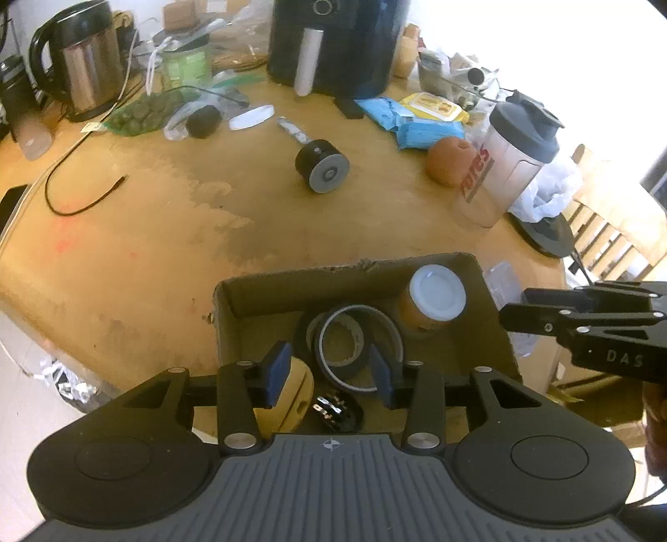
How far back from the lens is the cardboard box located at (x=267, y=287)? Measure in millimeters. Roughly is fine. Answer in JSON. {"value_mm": 245}
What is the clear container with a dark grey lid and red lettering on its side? It appears to be a shaker bottle.
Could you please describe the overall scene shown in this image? The image shows a cluttered, worn wooden table viewed from above a black gripper. An open box in front of the gripper holds rolls of tape and a jar, among other items. Behind it are a kettle, a black appliance with a light-coloured handle, cables, packets and other household objects.
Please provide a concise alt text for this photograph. A black gripper is positioned over an open cardboard box on a cluttered wooden table.
